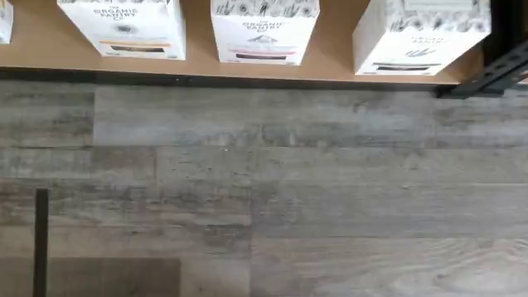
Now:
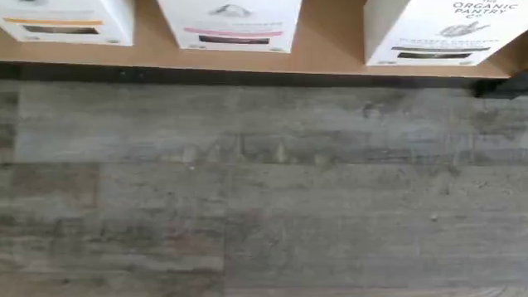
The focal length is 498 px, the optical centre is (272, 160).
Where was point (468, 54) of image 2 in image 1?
[427, 67]
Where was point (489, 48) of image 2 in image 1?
[440, 64]
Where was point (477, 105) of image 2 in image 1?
[438, 104]
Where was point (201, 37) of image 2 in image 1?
[237, 55]
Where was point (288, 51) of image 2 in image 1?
[299, 64]
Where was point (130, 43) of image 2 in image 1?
[183, 58]
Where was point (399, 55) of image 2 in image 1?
[378, 68]
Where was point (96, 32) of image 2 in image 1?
[163, 51]
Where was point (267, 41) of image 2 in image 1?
[284, 57]
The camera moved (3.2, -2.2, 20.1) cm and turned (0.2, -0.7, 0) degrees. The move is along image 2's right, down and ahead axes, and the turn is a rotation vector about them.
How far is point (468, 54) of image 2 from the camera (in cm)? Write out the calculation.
Same point in image 1: (427, 67)
Lens distortion: small
With the camera's turn undone = (427, 67) rotated by (-0.2, 0.7, 0) degrees = (434, 68)
Parallax in x = 434 - 468 = -34 px
Pixels from centre = 434 - 272 = 162 px
Depth = (focal length * move right - pixels from centre * move ahead) / parallax = (498 * 3.2 - 162 * 20.1) / (-34) = (1593.6 - 3256.2) / (-34) = -1662.6 / (-34) = 48.9 cm
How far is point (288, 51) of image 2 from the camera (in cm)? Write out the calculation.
Same point in image 1: (299, 64)
Lens distortion: small
With the camera's turn undone = (299, 64) rotated by (-0.2, 0.7, 0) degrees = (305, 66)
Parallax in x = 305 - 288 = 17 px
Pixels from centre = 305 - 272 = 33 px
Depth = (focal length * move right - pixels from centre * move ahead) / parallax = (498 * 3.2 - 33 * 20.1) / 17 = (1593.6 - 663.3) / 17 = 930.3 / 17 = 54.7 cm
